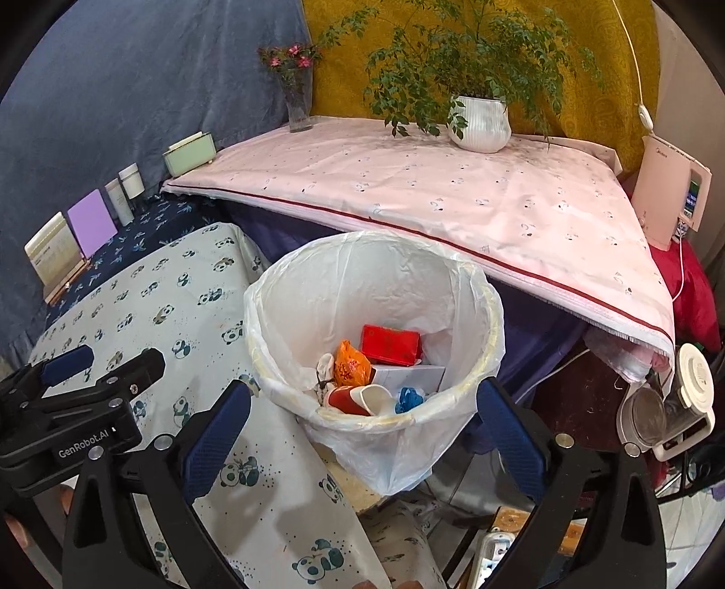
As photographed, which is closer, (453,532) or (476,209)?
(476,209)

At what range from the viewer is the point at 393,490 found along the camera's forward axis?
230 mm

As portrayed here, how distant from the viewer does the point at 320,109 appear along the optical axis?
1031mm

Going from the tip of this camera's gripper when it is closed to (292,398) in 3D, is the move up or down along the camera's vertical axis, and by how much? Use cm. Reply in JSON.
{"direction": "down", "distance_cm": 3.4}

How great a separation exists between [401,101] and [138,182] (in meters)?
0.958

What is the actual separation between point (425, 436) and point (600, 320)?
212mm

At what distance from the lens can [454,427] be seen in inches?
8.66

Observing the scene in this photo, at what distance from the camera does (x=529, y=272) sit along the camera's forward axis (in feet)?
0.840

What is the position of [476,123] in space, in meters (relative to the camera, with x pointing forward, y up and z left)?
(0.489, 0.401, -0.247)

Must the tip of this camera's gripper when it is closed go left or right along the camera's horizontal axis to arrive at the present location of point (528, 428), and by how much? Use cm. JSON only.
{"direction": "right", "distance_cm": 4.9}

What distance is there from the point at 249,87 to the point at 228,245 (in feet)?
3.156

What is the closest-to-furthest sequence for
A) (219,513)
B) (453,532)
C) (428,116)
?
(219,513), (428,116), (453,532)

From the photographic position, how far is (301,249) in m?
0.332

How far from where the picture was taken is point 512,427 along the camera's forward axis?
0.075m

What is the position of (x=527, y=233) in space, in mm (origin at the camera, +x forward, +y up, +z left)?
(284, 84, -193)

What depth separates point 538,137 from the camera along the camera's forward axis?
61.2 centimetres

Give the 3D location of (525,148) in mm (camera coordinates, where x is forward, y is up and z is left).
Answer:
(590, 428, -441)

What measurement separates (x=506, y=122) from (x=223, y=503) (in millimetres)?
790

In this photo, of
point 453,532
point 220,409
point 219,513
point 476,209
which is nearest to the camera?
point 220,409

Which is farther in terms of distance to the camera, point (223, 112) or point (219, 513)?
point (223, 112)

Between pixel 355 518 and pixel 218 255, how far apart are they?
398 millimetres

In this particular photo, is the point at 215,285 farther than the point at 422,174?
No

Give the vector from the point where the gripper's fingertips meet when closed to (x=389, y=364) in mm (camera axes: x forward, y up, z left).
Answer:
(298, -55, -38)

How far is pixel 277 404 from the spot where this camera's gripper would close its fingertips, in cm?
11.9

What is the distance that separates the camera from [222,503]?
0.151 meters

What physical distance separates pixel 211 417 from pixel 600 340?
0.459 metres

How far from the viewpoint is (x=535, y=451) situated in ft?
0.199
